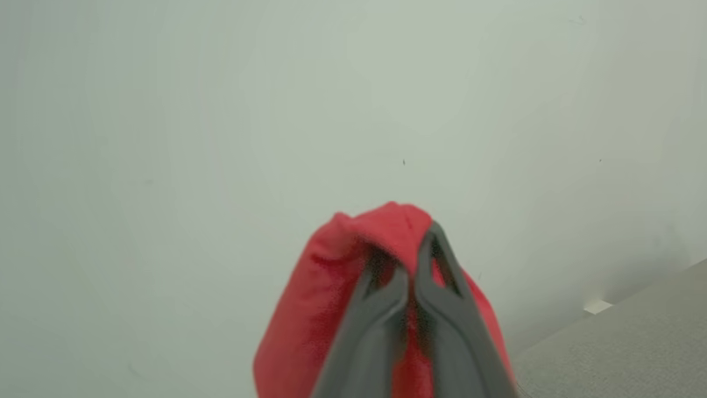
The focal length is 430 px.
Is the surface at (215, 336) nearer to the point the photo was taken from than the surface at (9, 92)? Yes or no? No
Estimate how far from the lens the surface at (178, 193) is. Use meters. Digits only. 0.552
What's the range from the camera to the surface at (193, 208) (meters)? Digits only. 0.563
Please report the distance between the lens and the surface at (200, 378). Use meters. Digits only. 0.609
